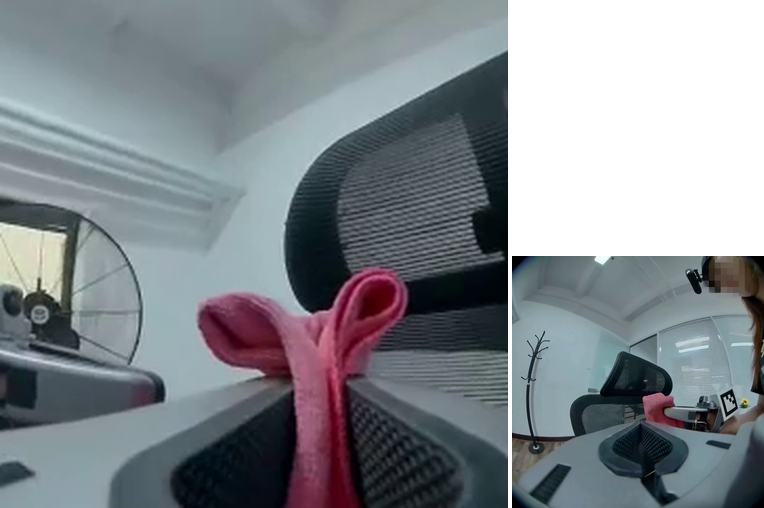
farther of the spot at x=250, y=74 and the cloth at x=309, y=471: the spot at x=250, y=74
camera proximity the spot at x=303, y=246 vs the spot at x=215, y=481: the spot at x=215, y=481
depth of the spot at x=330, y=93: 205 cm
more distant of the spot at x=209, y=275 / the spot at x=420, y=7: the spot at x=209, y=275
lens-to-spot at x=204, y=122 distance: 292 cm
